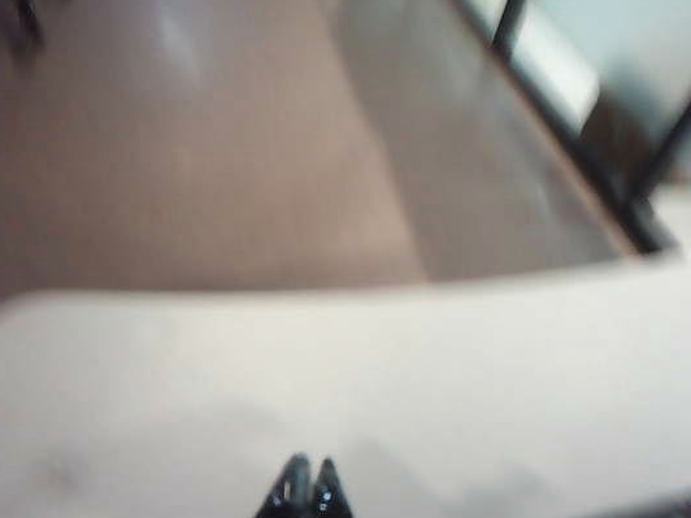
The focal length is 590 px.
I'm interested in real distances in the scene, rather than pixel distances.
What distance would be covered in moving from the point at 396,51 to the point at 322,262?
1.239 m

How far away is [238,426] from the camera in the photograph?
362 mm

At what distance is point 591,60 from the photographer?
194.2 centimetres

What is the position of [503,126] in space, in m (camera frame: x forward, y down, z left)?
(2.095, -0.477, -0.568)

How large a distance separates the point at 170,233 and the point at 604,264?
1.185 m

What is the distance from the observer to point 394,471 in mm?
361

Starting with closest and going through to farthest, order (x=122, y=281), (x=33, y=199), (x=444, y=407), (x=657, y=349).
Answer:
(x=444, y=407) < (x=657, y=349) < (x=122, y=281) < (x=33, y=199)

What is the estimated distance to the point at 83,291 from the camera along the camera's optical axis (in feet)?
4.228

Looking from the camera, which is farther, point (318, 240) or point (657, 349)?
point (318, 240)

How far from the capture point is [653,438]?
0.415 meters

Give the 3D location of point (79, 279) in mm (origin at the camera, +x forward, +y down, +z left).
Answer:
(1309, 45, 574)

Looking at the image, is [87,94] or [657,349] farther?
[87,94]

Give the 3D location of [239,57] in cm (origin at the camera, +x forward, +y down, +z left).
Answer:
(207.6, -70.7, 37.0)

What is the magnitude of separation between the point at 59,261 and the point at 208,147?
0.547 m

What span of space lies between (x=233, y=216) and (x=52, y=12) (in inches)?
45.38

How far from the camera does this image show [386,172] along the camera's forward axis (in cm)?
177.8

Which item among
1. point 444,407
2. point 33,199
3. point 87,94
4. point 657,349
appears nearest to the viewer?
point 444,407

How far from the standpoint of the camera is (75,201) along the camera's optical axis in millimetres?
1466

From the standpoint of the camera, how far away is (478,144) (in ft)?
6.492

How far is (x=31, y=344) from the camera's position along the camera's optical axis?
374 mm

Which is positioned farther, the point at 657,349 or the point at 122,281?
the point at 122,281

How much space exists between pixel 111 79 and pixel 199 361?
1.701 m

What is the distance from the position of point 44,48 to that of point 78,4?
1.078ft
